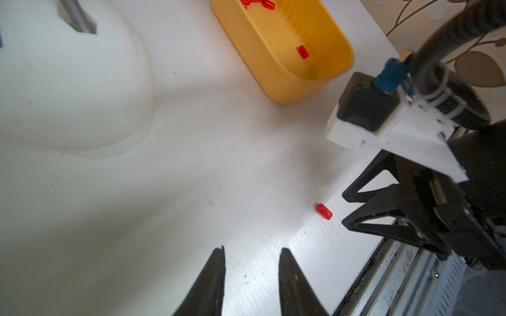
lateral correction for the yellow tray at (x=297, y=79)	right: 6 centimeters
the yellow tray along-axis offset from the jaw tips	17 centimeters
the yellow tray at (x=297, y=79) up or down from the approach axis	up
